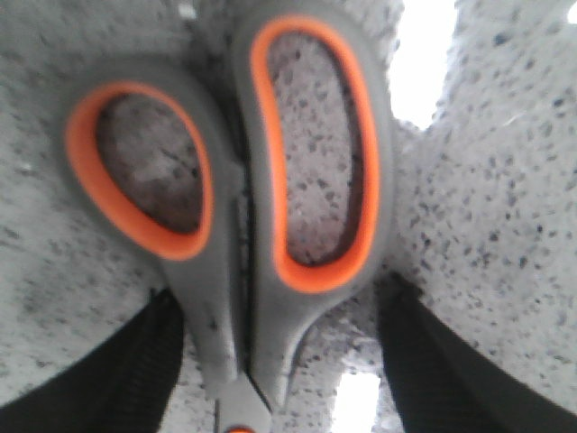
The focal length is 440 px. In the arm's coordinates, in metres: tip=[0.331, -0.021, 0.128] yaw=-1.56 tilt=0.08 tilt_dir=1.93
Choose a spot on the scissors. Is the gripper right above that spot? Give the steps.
Scissors: at (245, 360)
Where the gripper would land: (287, 324)
Error right in the image ~ -0.011 m
Error up in the image ~ -0.013 m
Image right, in the arm's axes = (cos(yaw), sin(yaw)) = (cos(-1.56), sin(-1.56)) = (0.011, -1.000)
Image up, in the arm's axes = (-sin(yaw), cos(yaw)) = (1.000, 0.011)
Move = error right * image right + error up * image up = -0.011 * (0.011, -1.000) + (-0.013) * (1.000, 0.011) = (-0.013, 0.011) m
Goal = tip + move = (0.331, -0.021) + (-0.013, 0.011) = (0.318, -0.010) m
Length of the move = sqrt((-0.013)**2 + 0.011**2) = 0.017 m
Lined up (within 0.02 m)? 0.017 < 0.02, so yes
